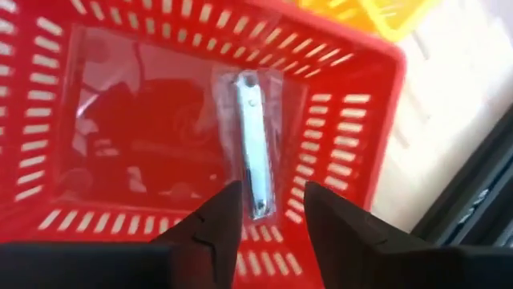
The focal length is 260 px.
Query: Sideways and up-down adjustment to point the claw at the red basket at 337,120?
Result: right by 3.0 centimetres / up by 2.2 centimetres
Query: Determine if the end effector, advanced 1 centimetre along its pointing direction, would still be short of the red basket at 337,120. (Y/N)
Result: Y
